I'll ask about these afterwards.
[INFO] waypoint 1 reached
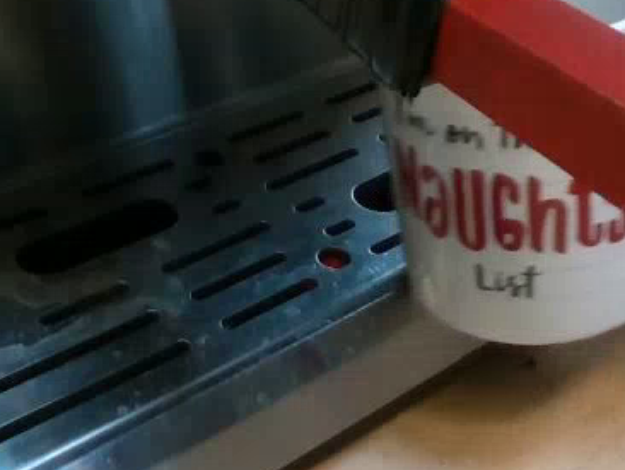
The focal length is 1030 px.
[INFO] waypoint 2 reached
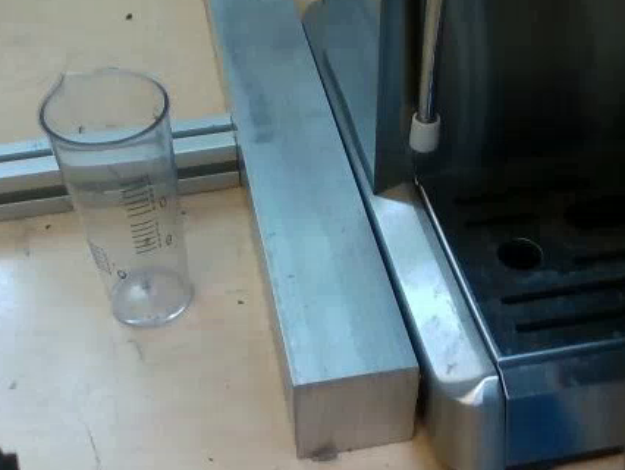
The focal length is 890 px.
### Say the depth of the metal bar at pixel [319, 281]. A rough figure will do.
Approx. 37cm.

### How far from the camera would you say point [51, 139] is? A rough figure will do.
Approx. 35cm.

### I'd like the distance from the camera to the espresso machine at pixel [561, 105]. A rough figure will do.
Approx. 40cm.

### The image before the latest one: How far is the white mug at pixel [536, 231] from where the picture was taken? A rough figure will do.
Approx. 27cm.

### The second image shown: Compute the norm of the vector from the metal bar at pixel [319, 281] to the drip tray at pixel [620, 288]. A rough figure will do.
Approx. 12cm.

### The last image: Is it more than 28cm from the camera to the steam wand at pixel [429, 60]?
Yes.

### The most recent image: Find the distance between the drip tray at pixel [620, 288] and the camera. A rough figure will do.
Approx. 36cm.

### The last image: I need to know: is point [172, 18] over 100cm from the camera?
No.

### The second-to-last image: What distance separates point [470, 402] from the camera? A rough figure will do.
Approx. 36cm.

